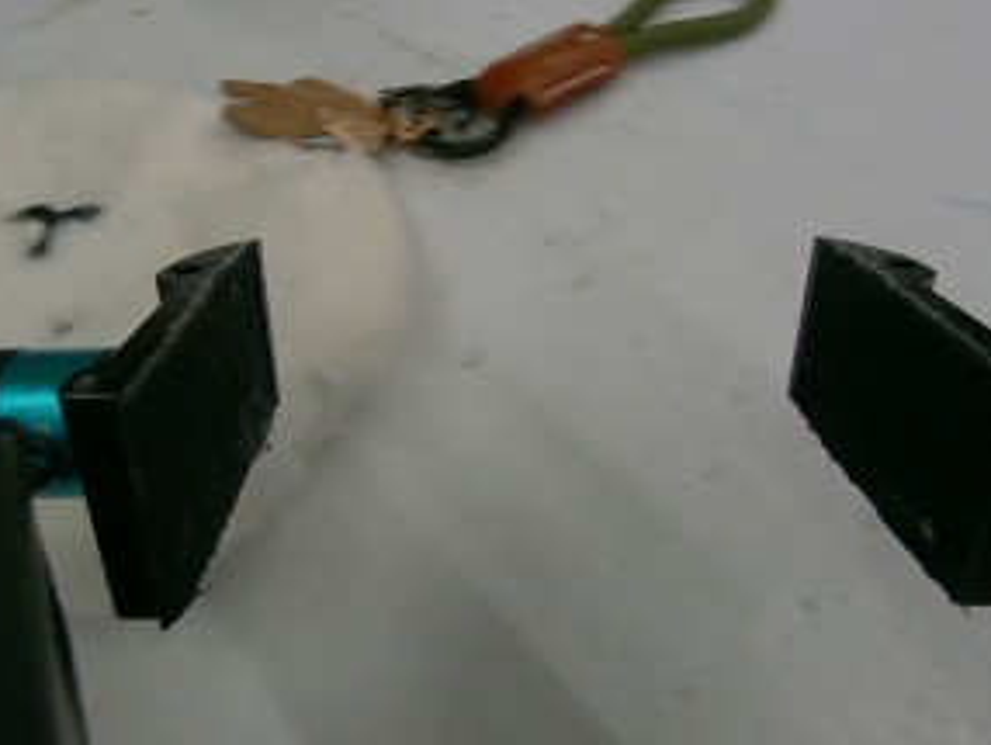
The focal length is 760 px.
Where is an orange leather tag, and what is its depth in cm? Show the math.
Pixel: (559, 67)
Opposite edges: (483, 102), (615, 41)
Size in the image = sqrt((615 - 483)**2 + (102 - 41)**2) = 145 px
Real size ~ 4.1 cm
Distance = focal length * real size / size in the image = 760 * 4.1 / 145 = 21.5 cm
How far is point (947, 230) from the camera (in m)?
0.17
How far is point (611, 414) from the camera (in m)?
0.15
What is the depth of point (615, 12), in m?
0.23
